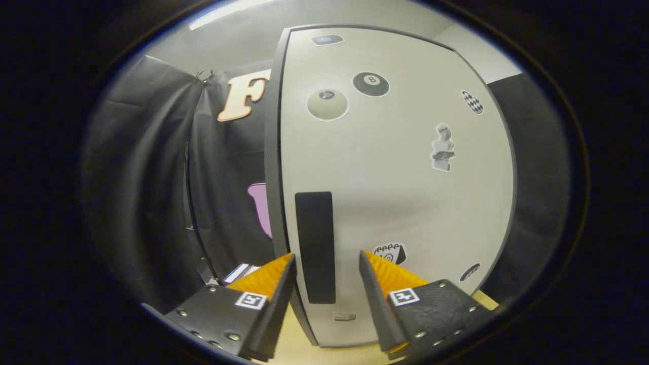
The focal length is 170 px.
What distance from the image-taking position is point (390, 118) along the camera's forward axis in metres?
0.156

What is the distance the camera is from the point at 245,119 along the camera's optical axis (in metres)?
0.599

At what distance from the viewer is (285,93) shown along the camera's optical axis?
0.507 ft

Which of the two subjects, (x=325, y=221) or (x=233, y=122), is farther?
(x=233, y=122)

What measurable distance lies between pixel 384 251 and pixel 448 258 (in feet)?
0.369

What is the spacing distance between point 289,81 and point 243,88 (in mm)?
677

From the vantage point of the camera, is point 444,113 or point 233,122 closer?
point 444,113

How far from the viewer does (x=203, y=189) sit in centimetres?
59.0

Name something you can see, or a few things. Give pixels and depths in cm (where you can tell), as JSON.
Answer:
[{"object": "white cabinet door", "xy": [395, 192], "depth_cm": 16.2}, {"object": "light wooden tabletop", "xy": [294, 344]}]

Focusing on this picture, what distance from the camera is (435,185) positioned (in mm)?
160

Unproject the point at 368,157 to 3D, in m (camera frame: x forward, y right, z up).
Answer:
(0.161, 0.040, 0.036)

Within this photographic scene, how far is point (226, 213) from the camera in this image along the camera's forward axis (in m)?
0.614

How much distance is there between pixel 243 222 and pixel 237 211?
0.060 meters

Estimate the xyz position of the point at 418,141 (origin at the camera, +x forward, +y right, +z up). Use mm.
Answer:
(157, 99, 60)

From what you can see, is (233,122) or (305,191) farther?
(233,122)

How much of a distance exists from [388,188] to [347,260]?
0.100m

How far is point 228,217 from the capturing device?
0.615 m

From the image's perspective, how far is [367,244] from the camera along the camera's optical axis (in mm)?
166
